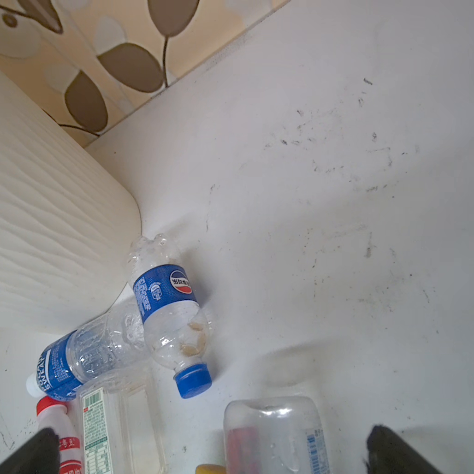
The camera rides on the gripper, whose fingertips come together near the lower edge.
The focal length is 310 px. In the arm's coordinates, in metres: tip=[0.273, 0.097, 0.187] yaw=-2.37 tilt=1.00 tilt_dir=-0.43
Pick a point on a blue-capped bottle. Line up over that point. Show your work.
Blue-capped bottle: pixel (174, 321)
Where the gripper would land: (312, 437)
Offset right in the image ≈ -0.109 m
Offset up in the image ≈ 0.085 m
Image right, in the arm's axes = (cos(yaw), sin(yaw)) = (cos(-2.37), sin(-2.37)) = (-0.717, -0.697)
Image up, in the arm's axes = (-sin(yaw), cos(yaw)) = (0.697, -0.717)
Move = offset right · image right + offset up · image up = -0.109 · (-0.717, -0.697) + 0.085 · (0.697, -0.717) = (0.137, 0.015) m
Goal = tip + move = (0.273, 0.097) + (0.137, 0.015) = (0.410, 0.112) m
Length of the move = √(0.137² + 0.015²) = 0.138 m
Lined up to begin with (within 0.02 m)? 0.138 ≥ 0.02, so no
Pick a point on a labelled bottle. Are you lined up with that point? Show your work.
Labelled bottle: pixel (106, 344)
Where the gripper would land: (312, 437)
Offset right in the image ≈ -0.182 m
Offset up in the image ≈ 0.072 m
Image right, in the arm's axes = (cos(yaw), sin(yaw)) = (cos(-2.37), sin(-2.37)) = (-0.717, -0.697)
Image up, in the arm's axes = (-sin(yaw), cos(yaw)) = (0.697, -0.717)
Move = offset right · image right + offset up · image up = -0.182 · (-0.717, -0.697) + 0.072 · (0.697, -0.717) = (0.181, 0.075) m
Goal = tip + move = (0.273, 0.097) + (0.181, 0.075) = (0.454, 0.172) m
Length of the move = √(0.181² + 0.075²) = 0.196 m
Lined up (within 0.02 m)? 0.196 ≥ 0.02, so no
